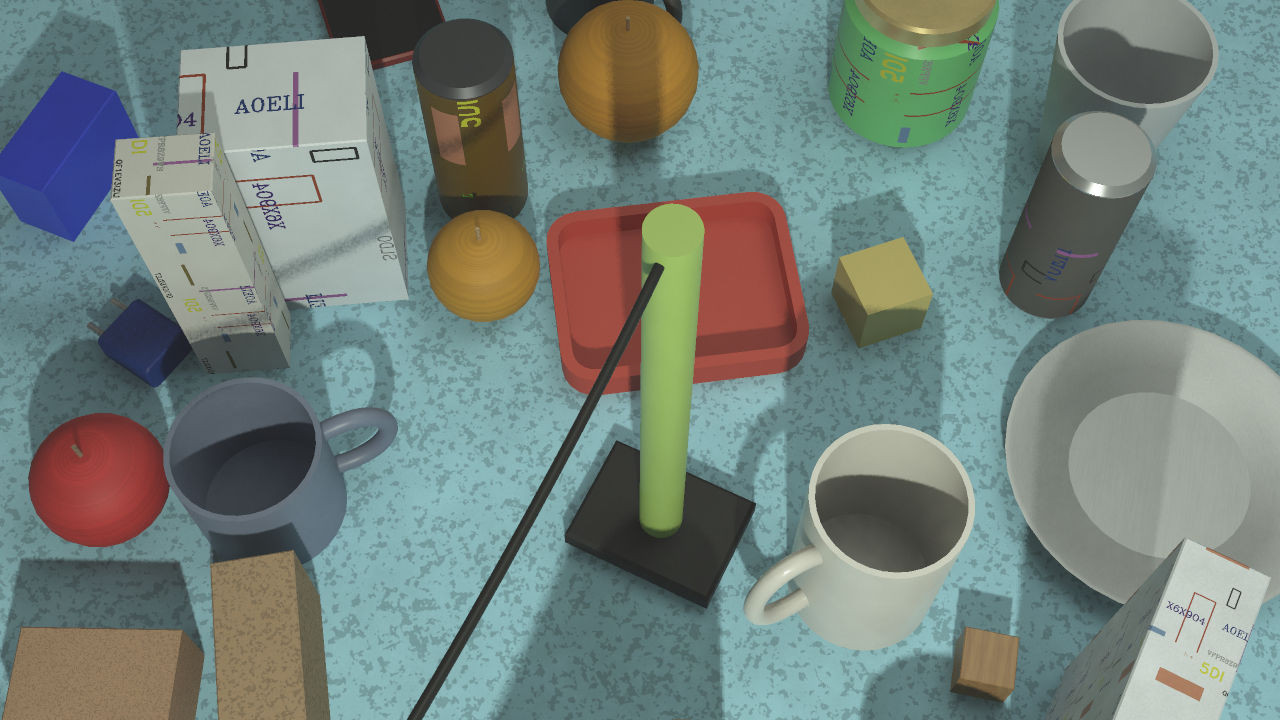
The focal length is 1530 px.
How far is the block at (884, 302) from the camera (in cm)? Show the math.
Real size ≈ 5.3 cm
Endpoints: (867, 248), (895, 335)
Apparent size = √((895 − 867)² + (335 − 248)²) = 91 px
Distance from the camera = focal length × real size / apparent size = 1530 × 5.3 / 91 = 89.1 cm
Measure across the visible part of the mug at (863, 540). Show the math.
Real size ≈ 7.3 cm
Endpoints: (803, 509), (942, 582)
Apparent size = √((942 − 803)² + (582 − 509)²) = 157 px
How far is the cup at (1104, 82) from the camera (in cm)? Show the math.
Real size ≈ 8.5 cm
Endpoints: (1049, 82), (1208, 82)
Apparent size = 1208 − 1049 = 159 px
Distance from the camera = focal length × real size / apparent size = 1530 × 8.5 / 159 = 81.8 cm
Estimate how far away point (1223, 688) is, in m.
0.58
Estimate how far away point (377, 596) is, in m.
0.80
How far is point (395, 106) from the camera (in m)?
0.94
